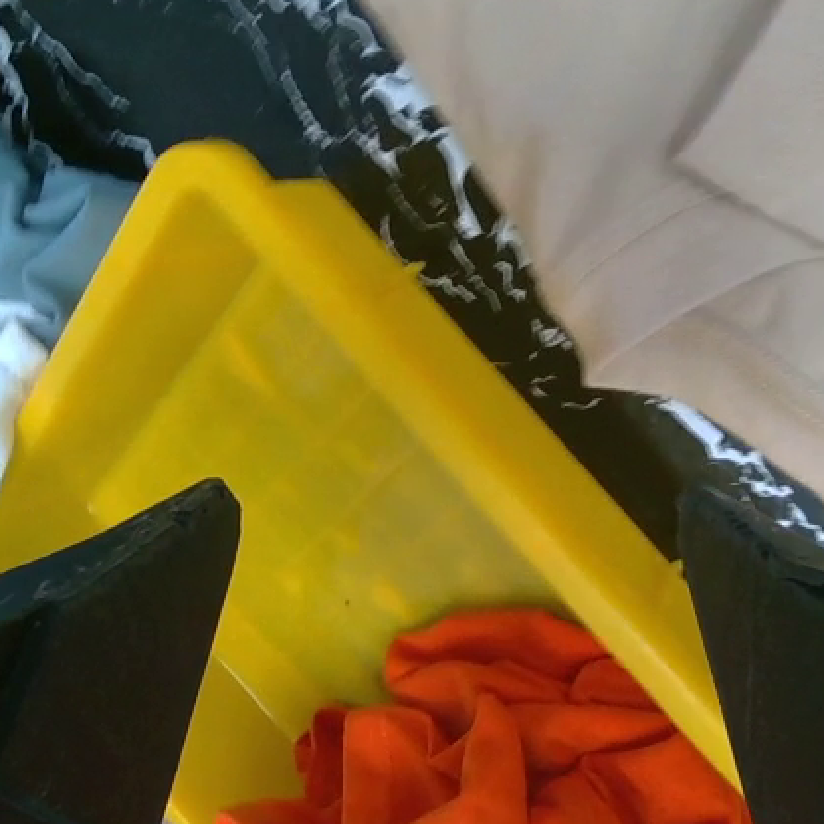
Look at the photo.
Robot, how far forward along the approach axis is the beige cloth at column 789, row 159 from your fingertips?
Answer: 89 millimetres
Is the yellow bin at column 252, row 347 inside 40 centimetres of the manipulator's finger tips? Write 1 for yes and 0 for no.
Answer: 1
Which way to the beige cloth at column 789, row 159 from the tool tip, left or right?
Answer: right
